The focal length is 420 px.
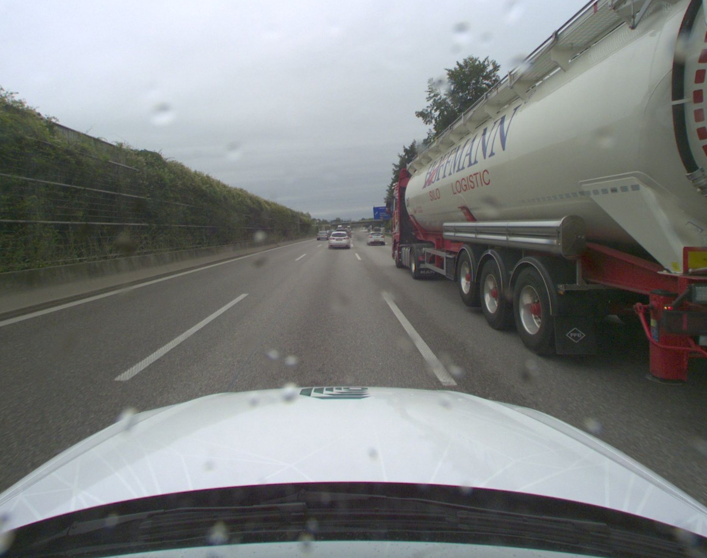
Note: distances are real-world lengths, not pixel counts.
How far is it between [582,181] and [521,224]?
1283 millimetres

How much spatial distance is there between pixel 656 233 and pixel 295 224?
60257mm

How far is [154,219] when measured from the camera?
629 inches

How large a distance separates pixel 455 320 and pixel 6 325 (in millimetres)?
7532

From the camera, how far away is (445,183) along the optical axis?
349 inches

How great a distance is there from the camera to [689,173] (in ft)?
9.88

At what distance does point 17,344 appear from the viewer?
5680mm

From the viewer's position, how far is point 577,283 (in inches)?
169

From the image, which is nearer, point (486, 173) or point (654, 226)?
point (654, 226)

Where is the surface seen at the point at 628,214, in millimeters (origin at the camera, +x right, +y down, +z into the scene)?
(2473, -586, 3876)

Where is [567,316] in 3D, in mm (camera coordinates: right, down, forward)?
(2215, 363, 4572)

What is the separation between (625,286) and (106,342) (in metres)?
6.27

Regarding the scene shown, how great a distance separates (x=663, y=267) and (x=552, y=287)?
105 cm

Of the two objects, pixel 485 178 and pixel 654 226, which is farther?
pixel 485 178

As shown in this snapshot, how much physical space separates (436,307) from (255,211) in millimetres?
28799

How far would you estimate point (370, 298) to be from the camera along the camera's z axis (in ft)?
31.4

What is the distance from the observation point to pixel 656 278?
4.01 metres

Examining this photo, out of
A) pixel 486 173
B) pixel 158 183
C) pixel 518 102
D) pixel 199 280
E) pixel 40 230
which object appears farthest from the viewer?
pixel 158 183

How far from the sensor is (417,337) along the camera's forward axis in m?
6.06

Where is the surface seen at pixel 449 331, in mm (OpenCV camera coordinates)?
(1394, 738, 6394)

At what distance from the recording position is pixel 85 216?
11.7 meters

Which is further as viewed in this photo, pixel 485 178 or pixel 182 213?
pixel 182 213

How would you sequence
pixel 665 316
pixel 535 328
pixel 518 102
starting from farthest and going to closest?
pixel 518 102 > pixel 535 328 > pixel 665 316
